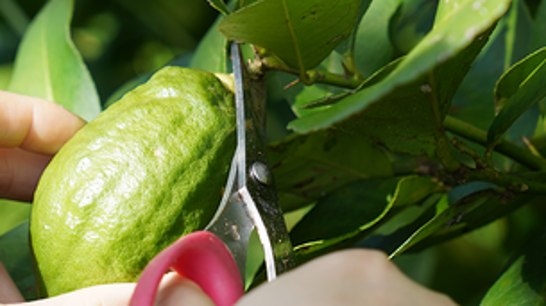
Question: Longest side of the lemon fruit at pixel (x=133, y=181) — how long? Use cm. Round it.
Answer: 9

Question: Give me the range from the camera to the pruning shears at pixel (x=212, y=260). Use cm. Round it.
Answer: 40

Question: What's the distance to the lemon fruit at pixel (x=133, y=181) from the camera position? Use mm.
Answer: 418

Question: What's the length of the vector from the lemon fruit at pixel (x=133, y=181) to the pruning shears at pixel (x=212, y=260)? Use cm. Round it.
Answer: 4

